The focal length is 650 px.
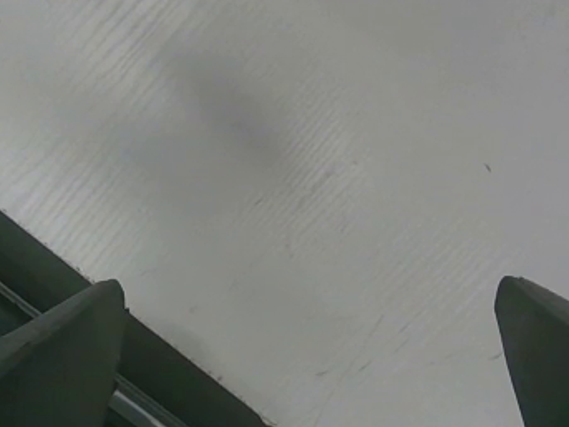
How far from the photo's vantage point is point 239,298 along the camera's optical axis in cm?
34.9

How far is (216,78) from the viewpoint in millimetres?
318

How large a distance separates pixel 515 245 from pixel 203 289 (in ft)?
0.576

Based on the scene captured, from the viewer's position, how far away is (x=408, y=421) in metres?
0.387

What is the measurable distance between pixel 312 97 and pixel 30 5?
0.143 metres

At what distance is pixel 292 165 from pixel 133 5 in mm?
111

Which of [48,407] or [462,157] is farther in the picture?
[462,157]

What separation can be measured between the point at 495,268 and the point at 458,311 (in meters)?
0.032

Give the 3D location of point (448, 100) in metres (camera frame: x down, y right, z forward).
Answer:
(-0.059, 0.085, 0.343)

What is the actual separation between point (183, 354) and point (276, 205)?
3.80 inches

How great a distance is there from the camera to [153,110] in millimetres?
316

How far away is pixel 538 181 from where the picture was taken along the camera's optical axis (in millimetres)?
364

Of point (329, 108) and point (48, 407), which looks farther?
point (329, 108)

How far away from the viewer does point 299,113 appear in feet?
1.083

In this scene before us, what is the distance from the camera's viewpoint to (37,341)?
10.3cm

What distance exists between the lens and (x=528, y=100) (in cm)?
35.1

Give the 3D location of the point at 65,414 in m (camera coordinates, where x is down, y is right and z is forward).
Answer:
(0.036, -0.039, 0.114)

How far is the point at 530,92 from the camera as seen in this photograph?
35.0 centimetres

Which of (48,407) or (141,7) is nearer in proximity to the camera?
(48,407)

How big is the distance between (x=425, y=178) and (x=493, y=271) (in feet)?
0.229

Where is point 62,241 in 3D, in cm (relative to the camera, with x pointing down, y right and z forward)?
(1.4, -11.4, 32.4)
